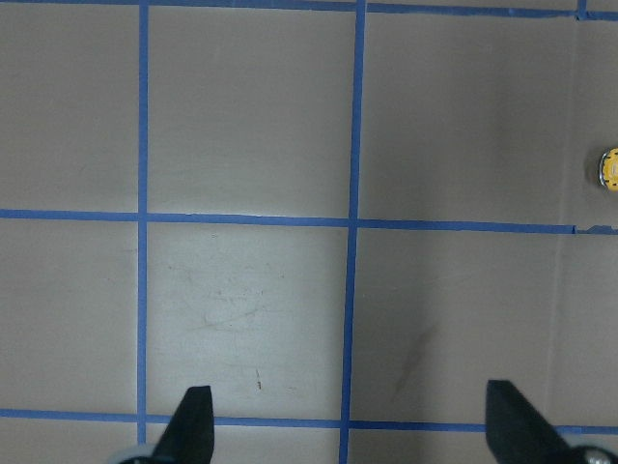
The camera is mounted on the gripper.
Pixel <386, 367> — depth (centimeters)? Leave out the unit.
52.6
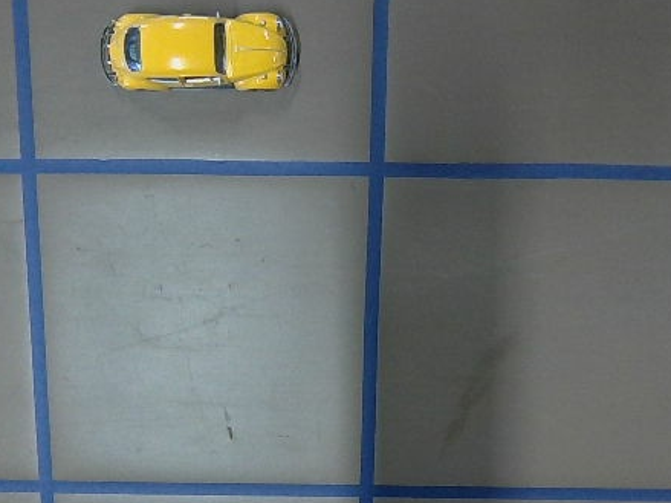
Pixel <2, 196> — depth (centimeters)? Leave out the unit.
48.6
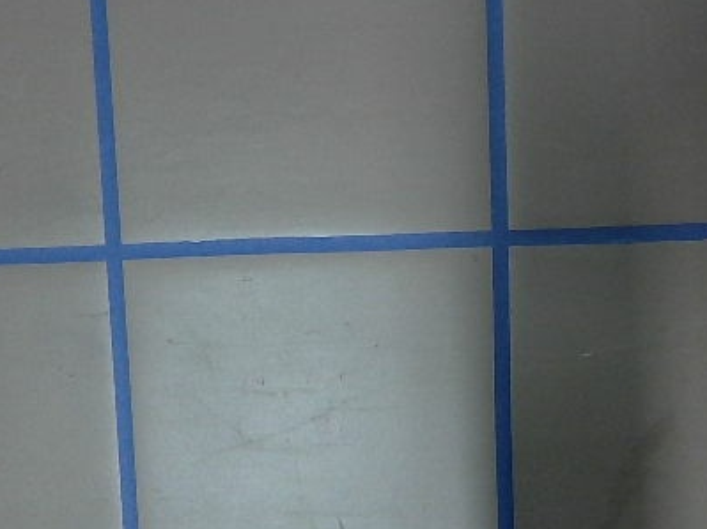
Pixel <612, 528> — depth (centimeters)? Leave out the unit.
50.7
